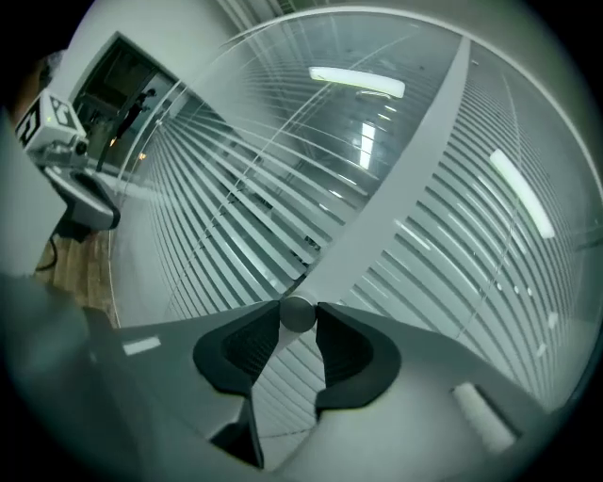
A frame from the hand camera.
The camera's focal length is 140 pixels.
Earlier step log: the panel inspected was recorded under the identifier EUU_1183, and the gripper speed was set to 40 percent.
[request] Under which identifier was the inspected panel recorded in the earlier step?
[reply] The inspected panel was recorded under the identifier EUU_1183.
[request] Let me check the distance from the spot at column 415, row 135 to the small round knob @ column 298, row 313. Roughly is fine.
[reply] About 19 centimeters apart.
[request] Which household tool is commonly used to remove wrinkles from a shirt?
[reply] A clothes iron.
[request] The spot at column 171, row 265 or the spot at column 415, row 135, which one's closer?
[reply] The spot at column 415, row 135 sits closer.
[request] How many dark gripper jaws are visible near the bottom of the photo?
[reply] Two dark gripper jaws are visible.
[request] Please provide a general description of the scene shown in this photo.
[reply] The photo is a wide-angle view from a gripper whose two dark jaws are positioned around a grey knob on a glossy panel with pale stripes. Bright lights are reflected in the panel, and a device bearing a black-and-white marker is visible at the left. A wooden-looking floor can be seen beneath that device.
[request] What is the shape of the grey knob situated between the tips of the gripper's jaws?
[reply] The knob appears round.
